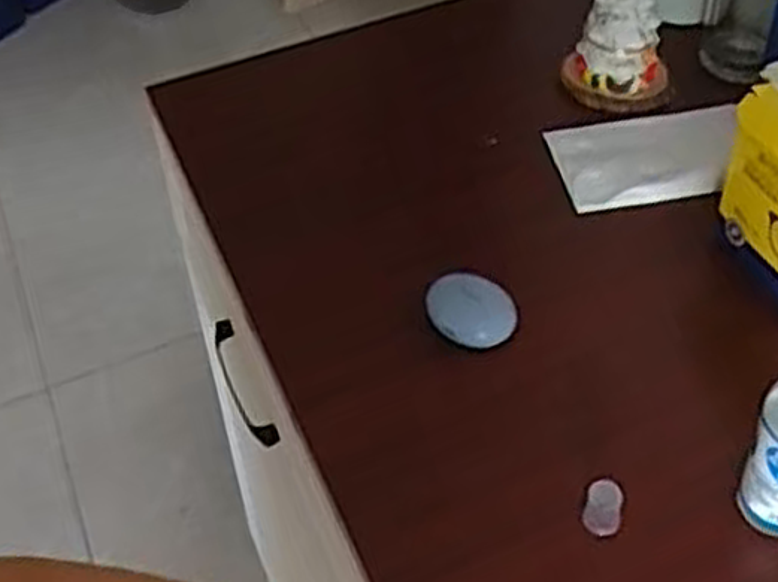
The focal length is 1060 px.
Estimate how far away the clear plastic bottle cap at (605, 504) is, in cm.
57.4
